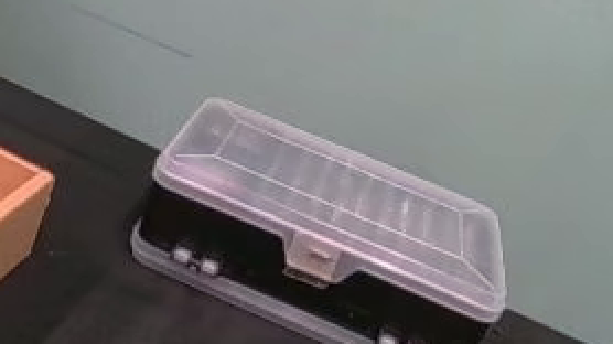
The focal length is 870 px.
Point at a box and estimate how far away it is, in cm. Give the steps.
Location: (305, 232)
Edges: (155, 170), (501, 315)
Size in pixels = √((501 − 155)² + (315 − 170)²) = 375 px
True size ≈ 15.1 cm
Depth = focal length × true size ÷ size in pixels = 870 × 15.1 ÷ 375 = 35.0 cm
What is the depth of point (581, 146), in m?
0.65
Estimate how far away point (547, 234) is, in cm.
68.6
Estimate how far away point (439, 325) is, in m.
0.36
